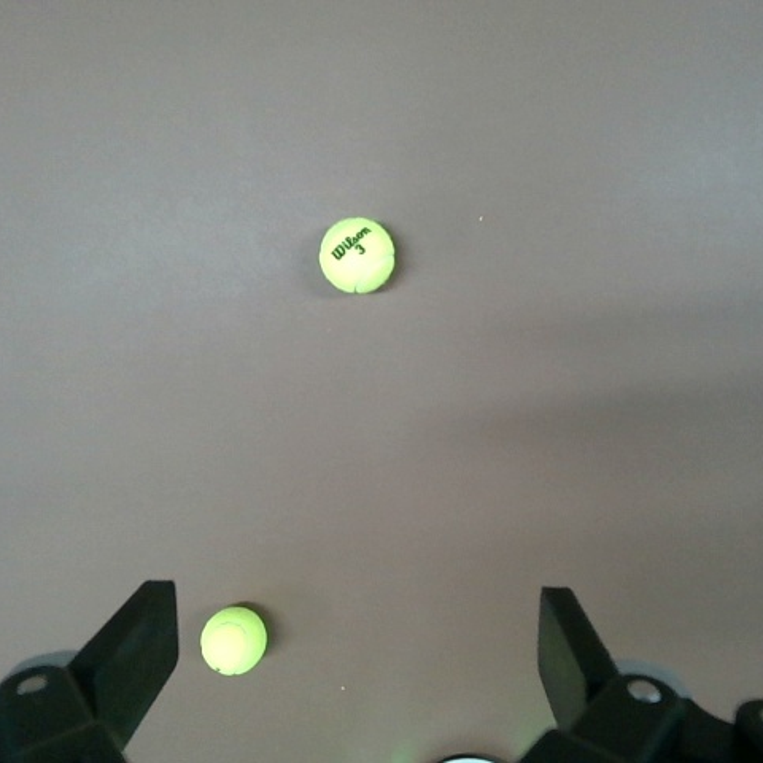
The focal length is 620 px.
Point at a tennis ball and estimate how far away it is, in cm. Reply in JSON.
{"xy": [355, 255], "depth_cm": 54.3}
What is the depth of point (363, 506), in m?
0.653
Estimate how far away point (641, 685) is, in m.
0.104
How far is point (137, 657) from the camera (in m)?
0.128
